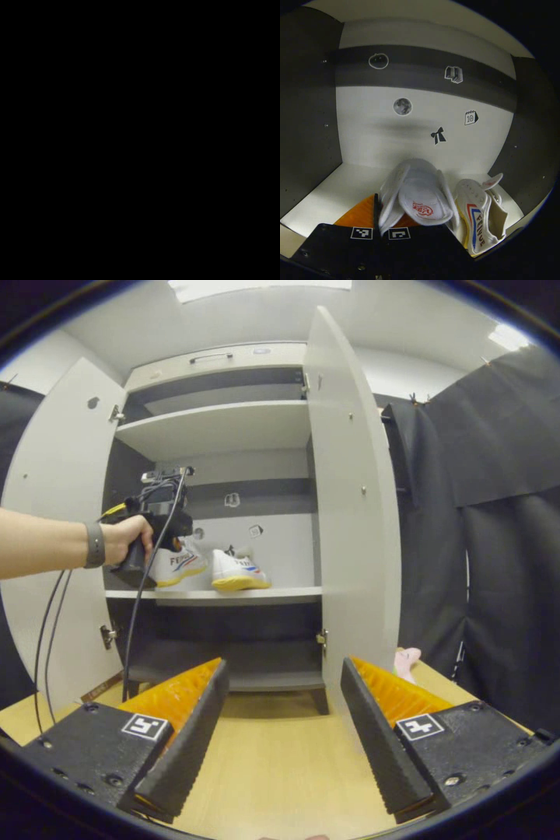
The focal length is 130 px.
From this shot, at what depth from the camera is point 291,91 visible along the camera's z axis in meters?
0.083

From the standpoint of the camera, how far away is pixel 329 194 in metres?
0.174

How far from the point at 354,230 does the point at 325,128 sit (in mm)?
228

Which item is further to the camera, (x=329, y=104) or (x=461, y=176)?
(x=461, y=176)

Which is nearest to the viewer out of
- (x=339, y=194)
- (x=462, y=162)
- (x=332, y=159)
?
(x=339, y=194)

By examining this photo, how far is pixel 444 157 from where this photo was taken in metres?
0.340

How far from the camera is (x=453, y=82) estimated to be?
239mm

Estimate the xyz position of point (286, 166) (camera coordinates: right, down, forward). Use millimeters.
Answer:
(-183, 45, 94)

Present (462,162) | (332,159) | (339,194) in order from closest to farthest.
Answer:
(339,194), (332,159), (462,162)

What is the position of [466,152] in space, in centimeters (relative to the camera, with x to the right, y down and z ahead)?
(13.2, 3.6, 33.4)

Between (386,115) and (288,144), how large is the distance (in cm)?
21.1

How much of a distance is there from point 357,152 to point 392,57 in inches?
11.25

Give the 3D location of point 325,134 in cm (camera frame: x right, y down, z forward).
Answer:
(-19.0, -1.3, 20.1)

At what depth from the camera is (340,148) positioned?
27.9 cm

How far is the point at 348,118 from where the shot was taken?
0.855 feet

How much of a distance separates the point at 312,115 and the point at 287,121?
59 mm

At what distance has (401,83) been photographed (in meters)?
0.234

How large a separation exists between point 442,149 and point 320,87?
1.041 ft

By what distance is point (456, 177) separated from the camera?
1.172ft

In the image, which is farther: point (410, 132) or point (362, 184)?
point (410, 132)

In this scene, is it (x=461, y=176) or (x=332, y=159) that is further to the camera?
(x=461, y=176)

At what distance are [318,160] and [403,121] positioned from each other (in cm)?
20.9

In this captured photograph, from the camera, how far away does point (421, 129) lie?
0.293 metres
